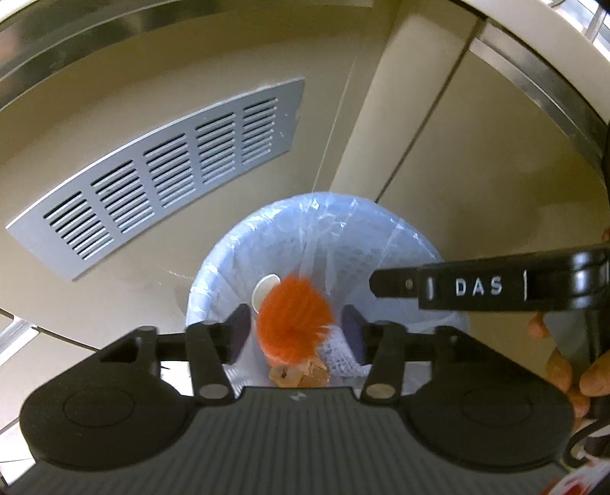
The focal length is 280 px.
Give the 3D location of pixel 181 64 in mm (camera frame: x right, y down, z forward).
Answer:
(-61, -93, 119)

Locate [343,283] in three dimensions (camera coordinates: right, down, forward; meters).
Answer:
(0.059, 0.054, 0.356)

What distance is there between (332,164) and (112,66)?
0.301 meters

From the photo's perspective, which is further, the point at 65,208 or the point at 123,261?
the point at 123,261

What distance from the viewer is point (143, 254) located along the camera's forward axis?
0.740 ft

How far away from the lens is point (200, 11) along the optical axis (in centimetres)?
9.9

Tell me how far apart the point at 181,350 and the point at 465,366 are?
0.090 meters

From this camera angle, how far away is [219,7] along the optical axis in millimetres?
103

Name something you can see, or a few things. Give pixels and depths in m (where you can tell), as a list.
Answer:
- clear plastic bag [343,217]
- slatted grey vent panel [160,168]: 0.169 m
- orange mesh scrubber [291,312]
- perforated white wastebasket [214,267]: 0.228 m

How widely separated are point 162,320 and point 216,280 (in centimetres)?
18.0

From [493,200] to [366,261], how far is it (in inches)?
6.09

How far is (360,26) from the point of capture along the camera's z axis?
0.178 meters

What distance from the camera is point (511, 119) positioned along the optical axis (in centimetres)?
16.7

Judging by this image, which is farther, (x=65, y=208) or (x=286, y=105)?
(x=286, y=105)

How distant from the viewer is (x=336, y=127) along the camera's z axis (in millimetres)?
291

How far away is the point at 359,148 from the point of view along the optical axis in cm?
33.3

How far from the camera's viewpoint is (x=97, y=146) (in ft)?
0.389

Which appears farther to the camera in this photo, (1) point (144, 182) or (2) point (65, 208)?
(1) point (144, 182)
